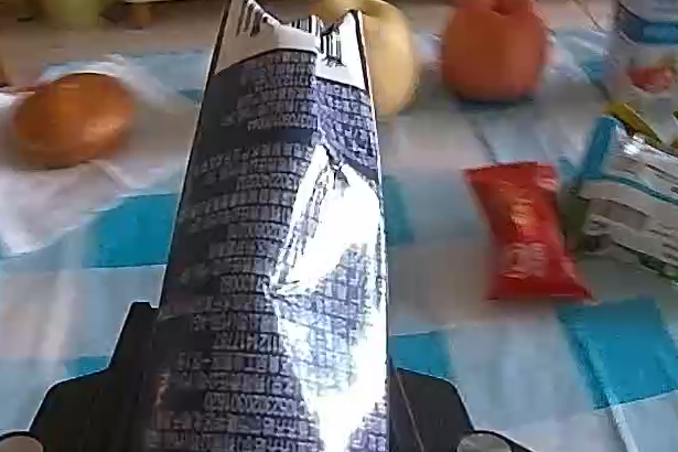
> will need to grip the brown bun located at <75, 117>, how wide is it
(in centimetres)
7.7 cm
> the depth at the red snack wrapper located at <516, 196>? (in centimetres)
31.0 cm
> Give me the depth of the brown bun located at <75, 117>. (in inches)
15.5 in
